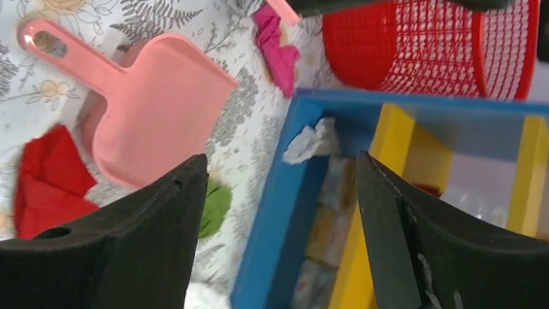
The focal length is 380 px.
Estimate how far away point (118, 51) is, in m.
0.33
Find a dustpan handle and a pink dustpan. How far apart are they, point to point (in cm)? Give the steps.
Dustpan handle: pixel (80, 62), depth ≈ 27.7 cm
Pink dustpan: pixel (153, 117), depth ≈ 35.7 cm
Difference in the image plane ≈ 4.9 cm
Depth difference = 35.7 - 27.7 = 8.0 cm
Total distance = sqrt(difference in the image plane^2 + depth difference^2) = sqrt(4.9^2 + 8.0^2) = 9.4 cm
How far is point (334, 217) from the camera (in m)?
0.50
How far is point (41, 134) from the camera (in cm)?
29.1
